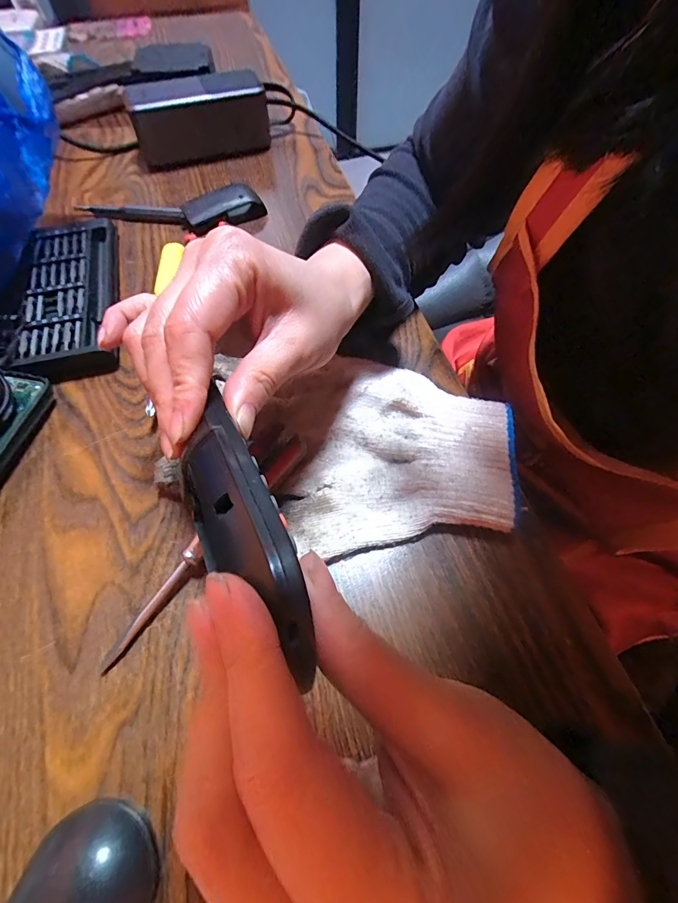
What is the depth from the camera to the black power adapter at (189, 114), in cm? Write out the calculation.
Edges: (134, 130), (268, 109)
Real size across the line of sight: about 13.5 cm
Apparent size = sqrt((268 - 134)^2 + (130 - 109)^2) = 136 px
Focal length: about 400 px
Depth = focal length * real size / apparent size = 400 * 13.5 / 136 = 39.7 cm
